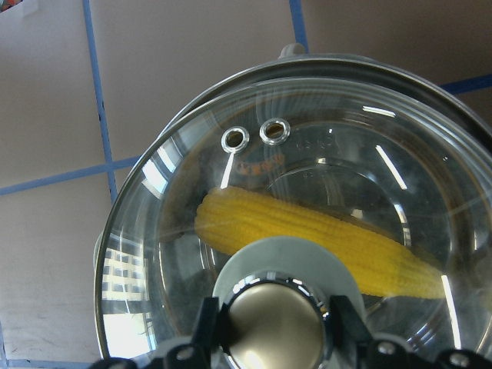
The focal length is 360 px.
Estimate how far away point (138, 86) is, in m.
0.398
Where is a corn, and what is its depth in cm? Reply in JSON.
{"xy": [307, 231], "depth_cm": 23.5}
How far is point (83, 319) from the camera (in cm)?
43.8
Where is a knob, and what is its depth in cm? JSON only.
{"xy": [273, 327], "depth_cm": 13.2}
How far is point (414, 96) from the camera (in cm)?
18.3
